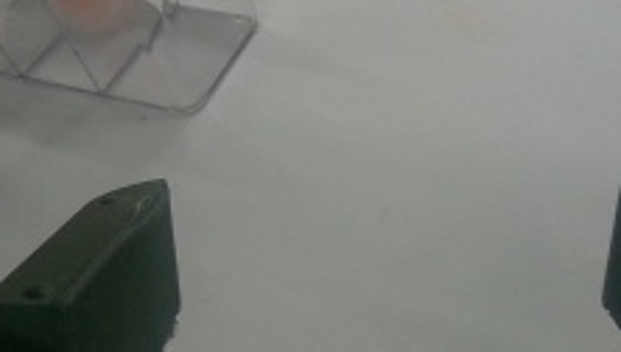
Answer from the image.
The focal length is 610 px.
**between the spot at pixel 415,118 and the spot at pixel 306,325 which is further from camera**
spot at pixel 415,118

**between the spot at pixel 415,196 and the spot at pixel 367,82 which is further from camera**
spot at pixel 367,82

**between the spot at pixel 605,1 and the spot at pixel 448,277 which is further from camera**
spot at pixel 605,1

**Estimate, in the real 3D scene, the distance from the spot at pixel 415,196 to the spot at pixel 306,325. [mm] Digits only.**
55

